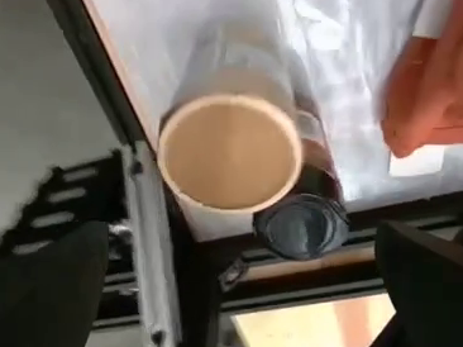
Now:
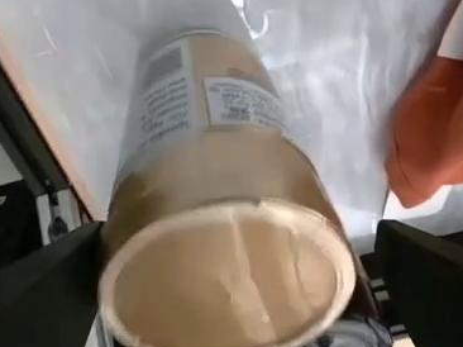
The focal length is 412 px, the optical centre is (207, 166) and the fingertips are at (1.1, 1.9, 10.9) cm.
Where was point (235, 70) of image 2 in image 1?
[254, 43]
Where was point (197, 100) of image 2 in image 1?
[219, 53]
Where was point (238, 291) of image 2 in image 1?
[234, 155]
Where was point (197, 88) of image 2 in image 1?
[221, 47]
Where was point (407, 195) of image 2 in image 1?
[397, 147]
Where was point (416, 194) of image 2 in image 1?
[405, 146]
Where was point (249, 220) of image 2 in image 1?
[232, 103]
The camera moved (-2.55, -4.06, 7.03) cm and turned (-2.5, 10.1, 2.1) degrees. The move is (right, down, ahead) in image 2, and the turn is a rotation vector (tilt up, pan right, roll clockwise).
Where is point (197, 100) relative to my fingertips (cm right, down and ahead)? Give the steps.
Same point in image 1: (219, 53)
Lens distortion: small
Without the rotation = (219, 53) rotated by (2.5, -10.1, -2.1) degrees = (141, 33)
Disparity in y = 33 - 100 = -67 px
Pixels from centre = 33 - 166 = -133 px
Depth = (focal length · move down - pixels from centre · move ahead) / disparity = (412 · (-4.06) - (-133) · 7.03) / (-67) = (-1672.72 - (-934.99)) / (-67) = -737.73 / (-67) = 11.0 cm
Right of the camera = (x - centre x) · depth / focal length = (197 - 207) · 11.0 / 412 = -0.3 cm
Down from the camera = (y - centre y) · depth / focal length = (100 - 166) · 11.0 / 412 = -1.8 cm
Offset = (right, down, depth) - fingertips = (-0.3, -1.8, 11.0) - (1.1, 1.9, 10.9) = (-1.4, -3.7, 0.1) cm
If I closed now, would that point be between the fingertips? no
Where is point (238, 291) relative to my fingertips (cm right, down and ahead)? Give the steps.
Same point in image 1: (234, 155)
Lens distortion: small
Without the rotation = (234, 155) rotated by (2.5, -10.1, -2.1) degrees = (160, 137)
Disparity in y = 137 - 291 = -154 px
Pixels from centre = 137 - 166 = -29 px
Depth = (focal length · move down - pixels from centre · move ahead) / disparity = (412 · (-4.06) - (-29) · 7.03) / (-154) = (-1672.72 - (-203.87)) / (-154) = -1468.85 / (-154) = 9.5 cm
Right of the camera = (x - centre x) · depth / focal length = (238 - 207) · 9.5 / 412 = 0.7 cm
Down from the camera = (y - centre y) · depth / focal length = (291 - 166) · 9.5 / 412 = 2.9 cm
Offset = (right, down, depth) - fingertips = (0.7, 2.9, 9.5) - (1.1, 1.9, 10.9) = (-0.4, 1.0, -1.4) cm
If I closed now, would that point be between the fingertips? yes
